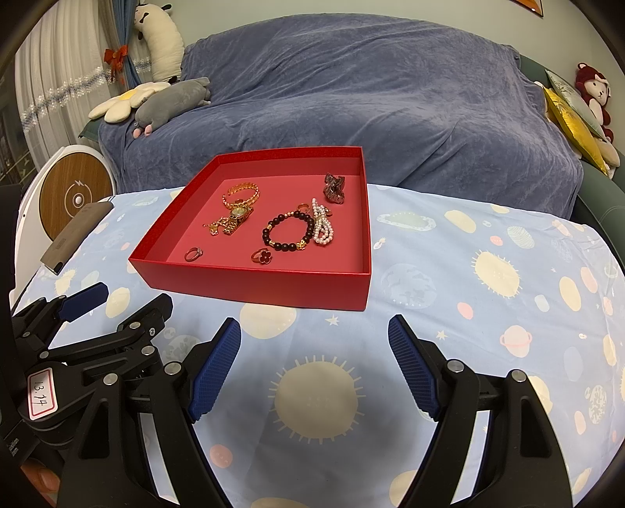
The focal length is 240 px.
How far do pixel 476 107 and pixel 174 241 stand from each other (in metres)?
1.12

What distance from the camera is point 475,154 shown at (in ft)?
1.94

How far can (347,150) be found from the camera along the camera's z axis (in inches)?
13.00

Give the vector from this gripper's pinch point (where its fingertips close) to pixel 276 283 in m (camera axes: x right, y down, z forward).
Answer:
(-0.029, -0.014, 0.054)

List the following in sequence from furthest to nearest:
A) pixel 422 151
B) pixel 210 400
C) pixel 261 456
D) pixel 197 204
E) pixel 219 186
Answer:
pixel 422 151, pixel 219 186, pixel 197 204, pixel 261 456, pixel 210 400

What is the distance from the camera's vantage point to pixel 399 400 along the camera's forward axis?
5.65 inches

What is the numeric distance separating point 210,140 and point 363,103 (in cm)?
55.6

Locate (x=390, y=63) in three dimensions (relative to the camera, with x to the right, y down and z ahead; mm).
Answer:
(346, -845, 779)

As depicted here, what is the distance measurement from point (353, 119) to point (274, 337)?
0.68 meters

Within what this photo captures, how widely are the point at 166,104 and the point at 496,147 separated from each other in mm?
1366

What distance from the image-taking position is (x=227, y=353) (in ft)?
0.31

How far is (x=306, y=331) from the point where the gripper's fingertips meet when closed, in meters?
0.07

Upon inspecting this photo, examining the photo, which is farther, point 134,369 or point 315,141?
point 315,141

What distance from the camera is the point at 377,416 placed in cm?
13.7

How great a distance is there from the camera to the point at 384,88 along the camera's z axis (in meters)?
0.81

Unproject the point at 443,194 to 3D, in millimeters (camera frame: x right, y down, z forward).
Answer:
(419, -189, 673)

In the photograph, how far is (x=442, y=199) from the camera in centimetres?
30.8

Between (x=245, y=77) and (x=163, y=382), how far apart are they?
1.36m

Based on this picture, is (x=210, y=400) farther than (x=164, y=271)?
No

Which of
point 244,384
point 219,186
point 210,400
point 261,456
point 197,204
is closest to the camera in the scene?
point 210,400

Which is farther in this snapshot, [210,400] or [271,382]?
[271,382]

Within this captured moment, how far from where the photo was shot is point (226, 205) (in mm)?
325

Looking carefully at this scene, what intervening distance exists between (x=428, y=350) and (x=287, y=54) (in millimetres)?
1263

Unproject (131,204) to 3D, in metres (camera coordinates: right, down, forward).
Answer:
(-0.368, -0.100, 0.380)

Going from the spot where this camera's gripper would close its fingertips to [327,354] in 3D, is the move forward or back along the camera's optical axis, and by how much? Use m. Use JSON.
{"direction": "forward", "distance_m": 0.046}

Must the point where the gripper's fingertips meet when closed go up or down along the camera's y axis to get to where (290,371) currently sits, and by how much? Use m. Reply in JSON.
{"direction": "down", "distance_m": 0.053}

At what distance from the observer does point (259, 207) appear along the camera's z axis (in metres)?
0.32
